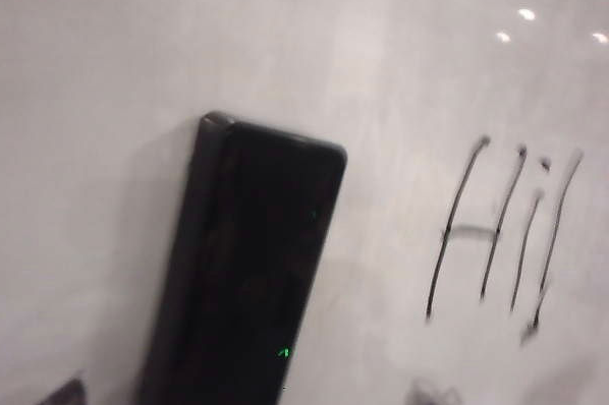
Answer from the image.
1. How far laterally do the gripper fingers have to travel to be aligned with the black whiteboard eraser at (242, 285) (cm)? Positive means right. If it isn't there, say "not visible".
-0.7
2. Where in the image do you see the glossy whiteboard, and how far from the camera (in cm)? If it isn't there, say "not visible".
(90, 61), 13.5 cm
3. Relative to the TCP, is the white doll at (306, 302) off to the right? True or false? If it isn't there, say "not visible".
not visible
